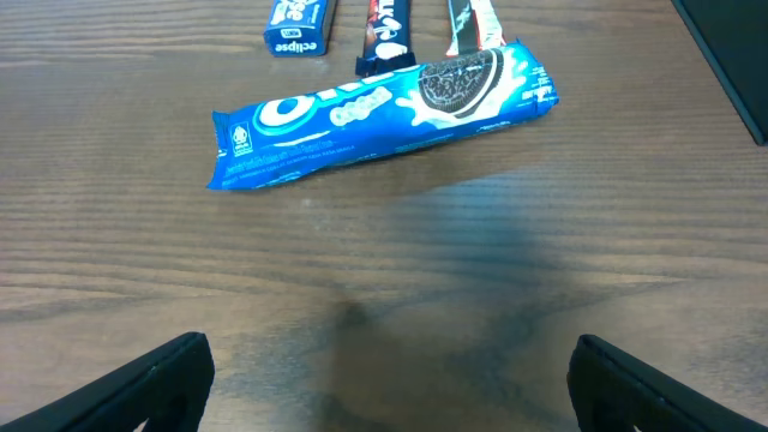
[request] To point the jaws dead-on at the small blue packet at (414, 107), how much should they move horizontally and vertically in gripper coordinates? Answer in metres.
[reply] 0.014 metres to the right, then 0.036 metres up
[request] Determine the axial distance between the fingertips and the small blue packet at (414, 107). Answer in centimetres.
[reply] 12.6 centimetres
